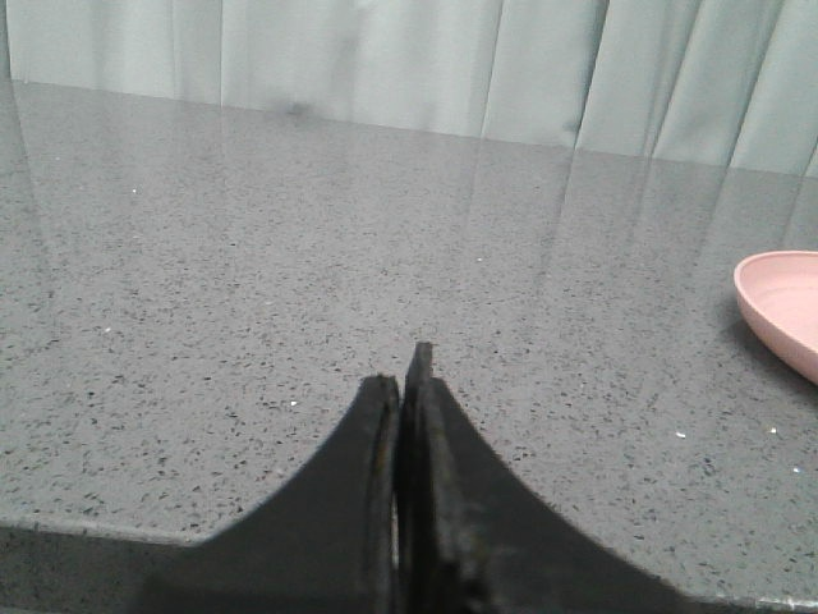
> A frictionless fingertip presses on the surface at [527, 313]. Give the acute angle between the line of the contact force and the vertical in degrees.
0°
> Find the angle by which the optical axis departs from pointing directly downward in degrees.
63°
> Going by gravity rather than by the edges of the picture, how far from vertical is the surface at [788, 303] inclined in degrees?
78°
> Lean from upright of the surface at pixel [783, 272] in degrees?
33°
